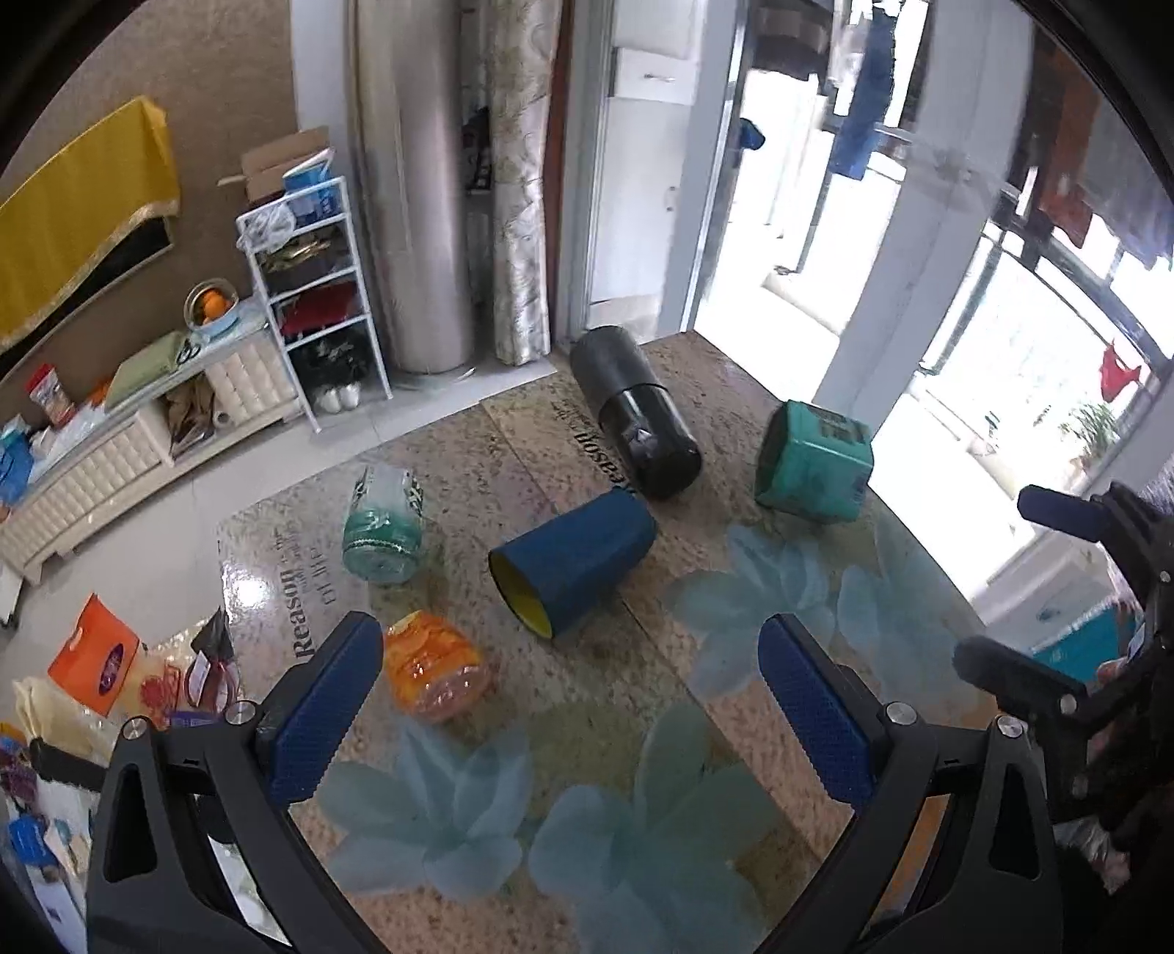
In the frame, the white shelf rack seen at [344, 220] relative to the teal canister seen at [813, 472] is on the left.
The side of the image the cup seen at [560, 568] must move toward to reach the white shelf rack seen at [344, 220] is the left.
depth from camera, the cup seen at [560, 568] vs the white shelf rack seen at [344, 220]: closer
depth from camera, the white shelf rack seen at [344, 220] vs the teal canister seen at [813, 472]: farther
